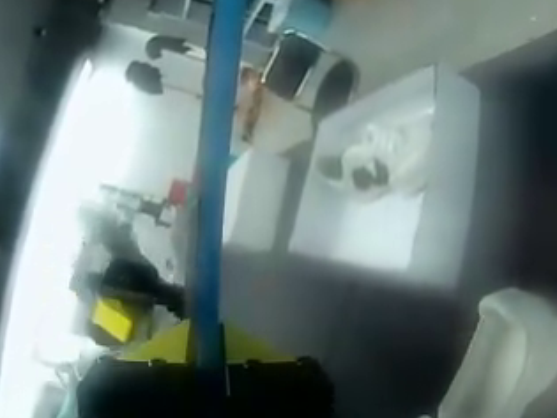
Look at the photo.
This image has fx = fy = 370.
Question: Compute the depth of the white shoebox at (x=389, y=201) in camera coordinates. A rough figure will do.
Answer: Approximately 65cm.

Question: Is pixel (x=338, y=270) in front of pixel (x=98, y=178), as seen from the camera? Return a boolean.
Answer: True

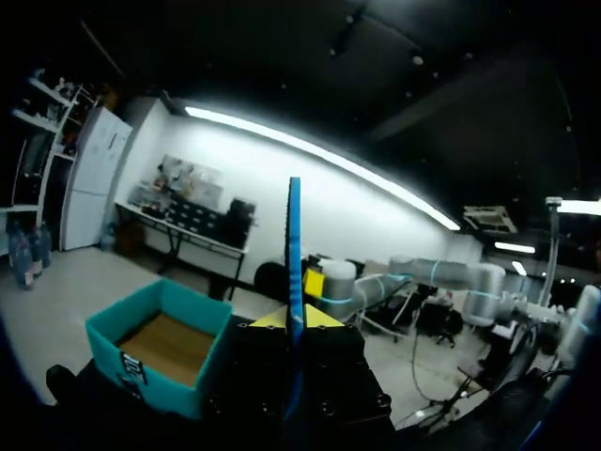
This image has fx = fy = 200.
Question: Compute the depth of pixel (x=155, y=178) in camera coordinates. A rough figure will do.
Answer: Approximately 261cm.

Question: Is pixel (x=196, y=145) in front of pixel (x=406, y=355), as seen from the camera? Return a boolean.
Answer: False

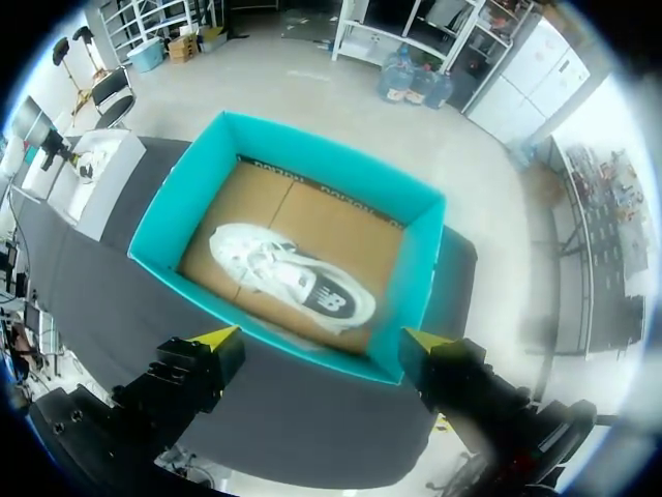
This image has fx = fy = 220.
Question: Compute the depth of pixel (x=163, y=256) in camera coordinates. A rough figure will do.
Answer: Approximately 31cm.

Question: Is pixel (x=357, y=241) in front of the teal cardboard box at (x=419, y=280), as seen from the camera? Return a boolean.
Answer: False

